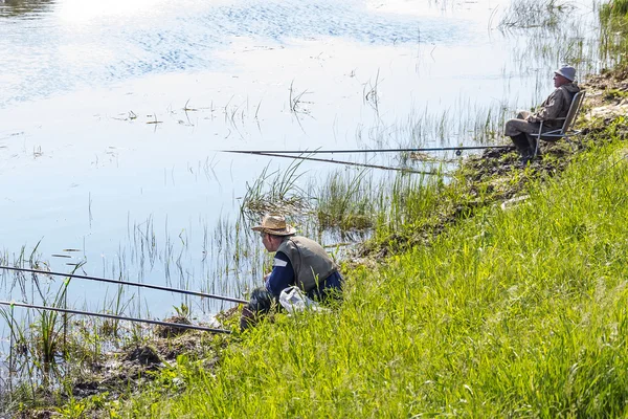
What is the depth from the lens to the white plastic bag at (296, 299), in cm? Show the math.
Edge pixels: (287, 287), (315, 311)
Physical span across the line of sight ≈ 23.7 cm
Apparent span = sqrt((315 - 287)^2 + (311 - 287)^2) = 37 px
Focal length ≈ 1630 px
Depth = focal length * physical span / apparent span = 1630 * 23.7 / 37 = 1044.1 cm
